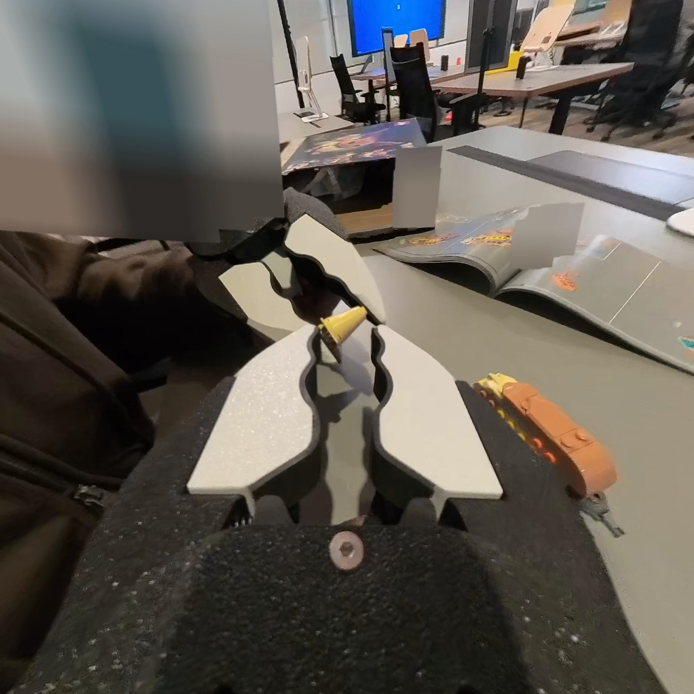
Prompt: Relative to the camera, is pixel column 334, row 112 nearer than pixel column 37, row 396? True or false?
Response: false

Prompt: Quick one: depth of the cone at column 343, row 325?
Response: roughly 5.9 inches

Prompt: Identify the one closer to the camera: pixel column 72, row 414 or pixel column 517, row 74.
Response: pixel column 72, row 414

